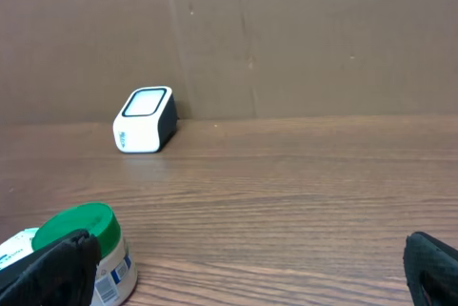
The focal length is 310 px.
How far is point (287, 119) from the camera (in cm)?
63.2
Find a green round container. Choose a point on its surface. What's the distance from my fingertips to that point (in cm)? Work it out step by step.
Where the fingertips would meet: at (256, 246), depth ≈ 9.5 cm
Green round container: at (91, 216), depth ≈ 27.6 cm
Forward = object depth - fingertip depth = 27.6 - 9.5 = 18.1 cm
Right of the fingertips ≈ -14.8 cm
Down from the fingertips ≈ 4.0 cm
Distance = sqrt(forward^2 + right^2 + down^2) = sqrt(18.1^2 + (-14.8)^2 + 4.0^2) = 23.7 cm
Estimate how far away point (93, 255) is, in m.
0.093
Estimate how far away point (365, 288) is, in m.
0.275
